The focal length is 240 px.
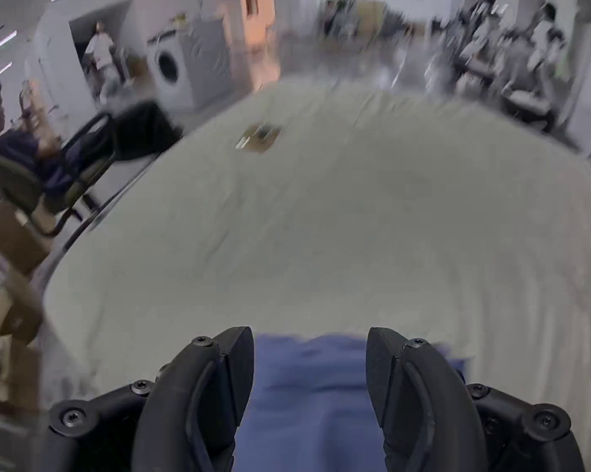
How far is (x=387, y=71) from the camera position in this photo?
276.3 centimetres

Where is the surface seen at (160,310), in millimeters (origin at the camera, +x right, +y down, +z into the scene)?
(-183, 101, 282)

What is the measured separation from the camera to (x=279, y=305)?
280mm

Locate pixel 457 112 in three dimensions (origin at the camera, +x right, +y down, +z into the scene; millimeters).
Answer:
(532, -406, 599)

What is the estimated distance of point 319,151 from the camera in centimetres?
47.7

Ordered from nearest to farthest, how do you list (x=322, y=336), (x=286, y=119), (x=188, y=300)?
(x=322, y=336) < (x=188, y=300) < (x=286, y=119)

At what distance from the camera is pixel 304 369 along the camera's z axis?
0.731ft

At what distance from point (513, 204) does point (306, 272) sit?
426mm

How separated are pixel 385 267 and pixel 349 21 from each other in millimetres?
5914

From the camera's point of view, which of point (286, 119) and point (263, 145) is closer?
point (263, 145)

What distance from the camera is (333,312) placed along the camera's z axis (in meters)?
0.268

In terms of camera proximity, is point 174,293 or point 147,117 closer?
point 174,293

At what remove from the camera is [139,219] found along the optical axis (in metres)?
0.399

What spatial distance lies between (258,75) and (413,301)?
3.709 metres

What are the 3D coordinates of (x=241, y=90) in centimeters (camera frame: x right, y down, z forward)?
(-61.9, -160.7, 229.9)

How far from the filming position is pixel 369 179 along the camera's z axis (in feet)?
1.331

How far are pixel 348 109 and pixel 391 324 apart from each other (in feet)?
1.913

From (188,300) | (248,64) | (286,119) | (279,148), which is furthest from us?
(248,64)

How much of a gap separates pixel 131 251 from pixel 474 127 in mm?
905

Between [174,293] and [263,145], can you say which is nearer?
[174,293]

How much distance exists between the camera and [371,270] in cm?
29.6

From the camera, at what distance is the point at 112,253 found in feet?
1.151

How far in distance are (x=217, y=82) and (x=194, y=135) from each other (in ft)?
6.092
